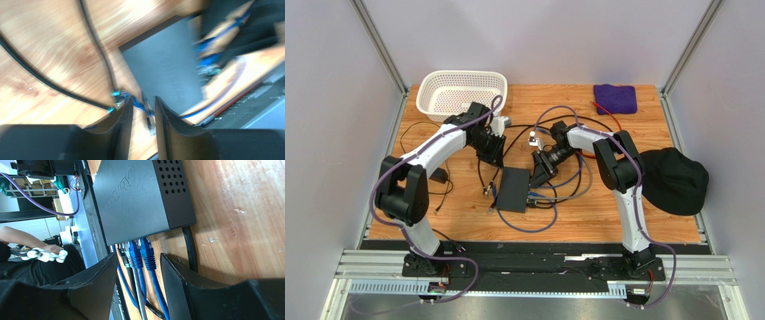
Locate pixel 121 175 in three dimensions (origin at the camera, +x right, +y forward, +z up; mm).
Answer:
(-18, 130, 59)

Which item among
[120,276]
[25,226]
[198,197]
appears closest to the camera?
[198,197]

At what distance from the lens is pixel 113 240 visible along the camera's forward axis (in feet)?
0.627

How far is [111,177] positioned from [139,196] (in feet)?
0.206

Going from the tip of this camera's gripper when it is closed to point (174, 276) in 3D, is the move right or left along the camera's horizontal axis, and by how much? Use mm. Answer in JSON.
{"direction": "right", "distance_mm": 23}

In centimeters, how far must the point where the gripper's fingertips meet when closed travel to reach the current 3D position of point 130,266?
4.7

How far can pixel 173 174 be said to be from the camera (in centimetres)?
9.5

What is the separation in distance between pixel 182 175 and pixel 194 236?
46 mm

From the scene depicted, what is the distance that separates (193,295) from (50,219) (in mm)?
4772

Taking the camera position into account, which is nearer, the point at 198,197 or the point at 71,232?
the point at 198,197

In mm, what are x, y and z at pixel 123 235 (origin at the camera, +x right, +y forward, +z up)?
(-19, 157, 5)

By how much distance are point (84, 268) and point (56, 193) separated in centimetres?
501.8

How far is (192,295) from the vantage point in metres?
0.065

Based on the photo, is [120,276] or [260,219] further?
[120,276]

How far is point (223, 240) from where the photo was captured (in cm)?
9.2

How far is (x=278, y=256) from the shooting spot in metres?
0.070

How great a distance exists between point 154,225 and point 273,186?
2.55 inches

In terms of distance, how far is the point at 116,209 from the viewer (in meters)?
0.160

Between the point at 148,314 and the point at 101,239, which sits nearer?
the point at 148,314

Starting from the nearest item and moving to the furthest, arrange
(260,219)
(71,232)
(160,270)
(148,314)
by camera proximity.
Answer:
(260,219), (160,270), (148,314), (71,232)

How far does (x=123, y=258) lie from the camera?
0.199 m

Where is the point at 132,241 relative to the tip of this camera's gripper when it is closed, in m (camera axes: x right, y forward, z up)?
(-0.009, 0.010, 0.014)

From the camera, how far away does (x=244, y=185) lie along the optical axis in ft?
0.248

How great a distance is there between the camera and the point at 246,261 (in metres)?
0.083

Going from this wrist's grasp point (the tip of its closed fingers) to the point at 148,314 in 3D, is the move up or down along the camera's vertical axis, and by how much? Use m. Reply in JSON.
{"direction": "down", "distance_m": 0.098}

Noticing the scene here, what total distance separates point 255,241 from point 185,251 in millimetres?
53

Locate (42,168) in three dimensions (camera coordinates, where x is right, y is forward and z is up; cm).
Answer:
(-24.3, 35.0, 17.6)
